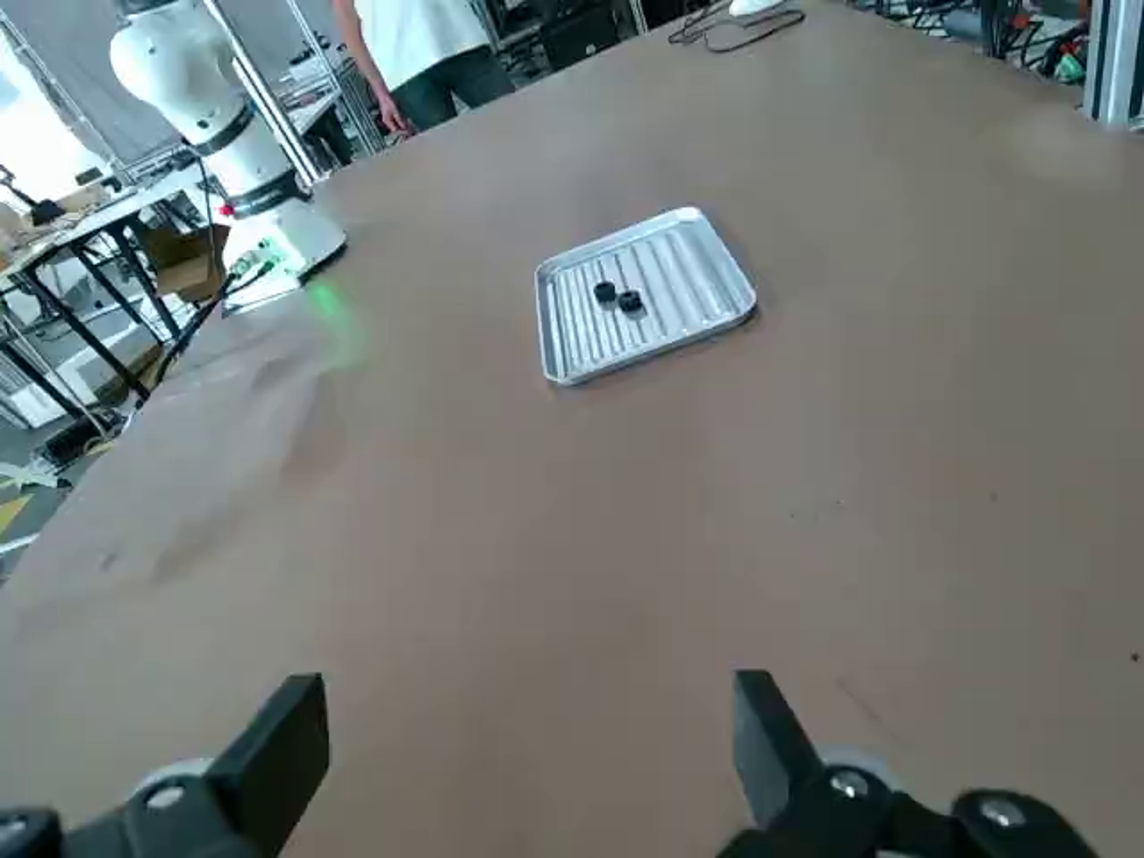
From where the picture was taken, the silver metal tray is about sixty-six centimetres away.
